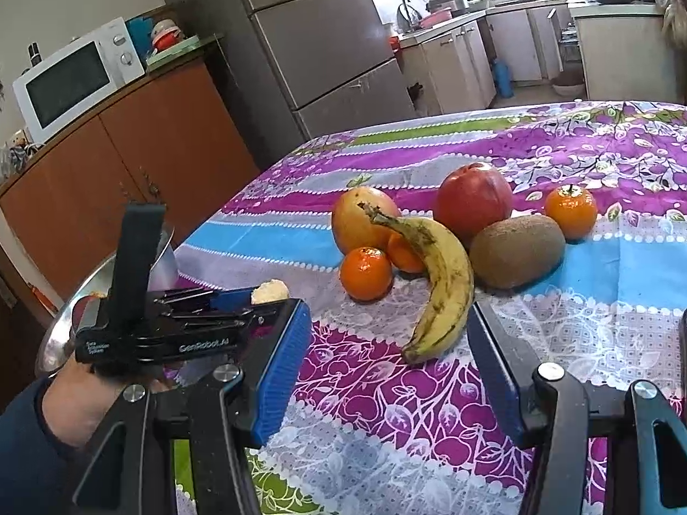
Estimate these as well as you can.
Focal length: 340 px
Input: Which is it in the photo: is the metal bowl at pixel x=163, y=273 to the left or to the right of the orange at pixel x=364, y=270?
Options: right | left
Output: left
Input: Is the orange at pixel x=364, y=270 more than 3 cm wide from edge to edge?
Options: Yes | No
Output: Yes
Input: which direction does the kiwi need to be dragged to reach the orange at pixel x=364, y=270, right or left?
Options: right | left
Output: left
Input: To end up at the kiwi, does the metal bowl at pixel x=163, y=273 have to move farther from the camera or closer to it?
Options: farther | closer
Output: closer
